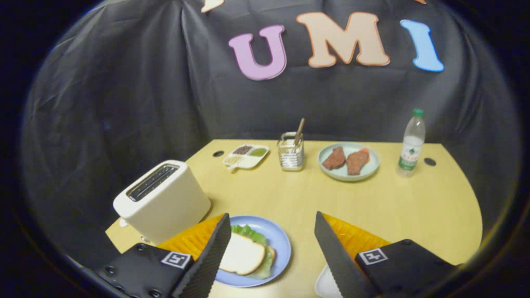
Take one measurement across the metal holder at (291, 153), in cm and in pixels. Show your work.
Actual size ≈ 8.5 cm
Edge pixels: (277, 152), (303, 150)
Apparent size = √((303 - 277)² + (152 - 150)²) = 26 px
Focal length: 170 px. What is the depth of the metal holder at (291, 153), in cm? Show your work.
Distance from the camera = focal length × actual size / apparent size = 170 × 8.5 / 26 = 55.6 cm
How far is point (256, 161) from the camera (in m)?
0.636
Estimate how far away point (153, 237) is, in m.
0.261
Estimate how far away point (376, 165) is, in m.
0.462
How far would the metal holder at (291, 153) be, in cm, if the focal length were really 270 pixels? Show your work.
Distance from the camera = focal length × actual size / apparent size = 270 × 8.5 / 26 = 88.3 cm
